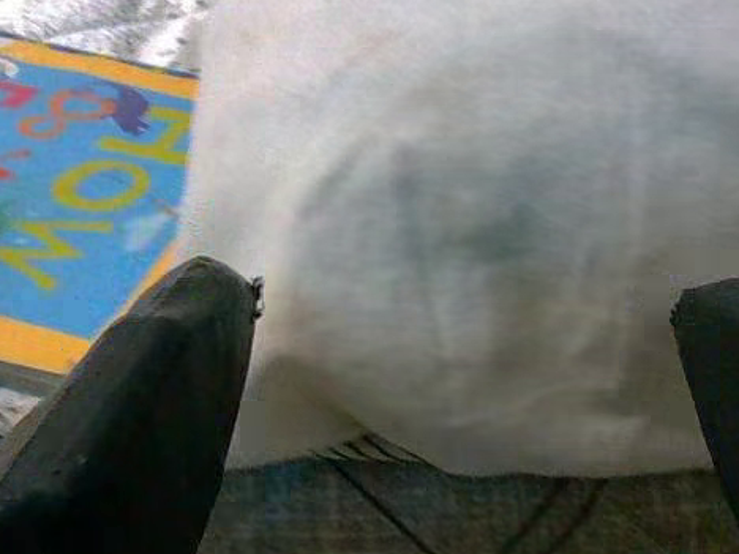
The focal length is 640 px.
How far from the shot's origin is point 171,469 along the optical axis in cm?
7.2

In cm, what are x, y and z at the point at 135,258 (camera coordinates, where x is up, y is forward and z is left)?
(0.6, 20.7, 7.3)

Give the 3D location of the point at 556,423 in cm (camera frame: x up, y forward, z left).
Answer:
(-2.8, 11.9, -3.5)

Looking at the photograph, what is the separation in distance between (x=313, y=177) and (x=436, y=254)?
2.6 cm

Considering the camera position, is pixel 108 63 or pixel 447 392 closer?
pixel 447 392

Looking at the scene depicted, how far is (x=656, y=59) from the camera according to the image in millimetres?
93

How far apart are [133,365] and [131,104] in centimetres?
23.8

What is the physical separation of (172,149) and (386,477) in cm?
15.7

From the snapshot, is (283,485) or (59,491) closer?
(59,491)

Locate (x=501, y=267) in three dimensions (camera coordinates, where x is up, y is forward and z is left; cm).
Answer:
(0.1, 10.6, -2.2)

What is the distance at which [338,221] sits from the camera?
4.28 inches

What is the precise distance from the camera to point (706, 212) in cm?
9.7

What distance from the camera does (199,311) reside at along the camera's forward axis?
80 mm

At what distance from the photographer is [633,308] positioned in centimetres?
10.5

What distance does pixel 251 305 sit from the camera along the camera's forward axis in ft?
0.324

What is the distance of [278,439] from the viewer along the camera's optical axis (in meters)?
0.132

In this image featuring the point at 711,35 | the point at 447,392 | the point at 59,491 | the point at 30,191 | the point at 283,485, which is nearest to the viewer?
the point at 59,491

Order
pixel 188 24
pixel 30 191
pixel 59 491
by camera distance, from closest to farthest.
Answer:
pixel 59 491 < pixel 30 191 < pixel 188 24

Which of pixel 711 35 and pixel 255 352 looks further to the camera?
pixel 255 352

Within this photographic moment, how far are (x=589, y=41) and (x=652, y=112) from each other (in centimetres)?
1.5

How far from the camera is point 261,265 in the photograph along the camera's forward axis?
117 millimetres

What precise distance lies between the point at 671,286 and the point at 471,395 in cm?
4.0
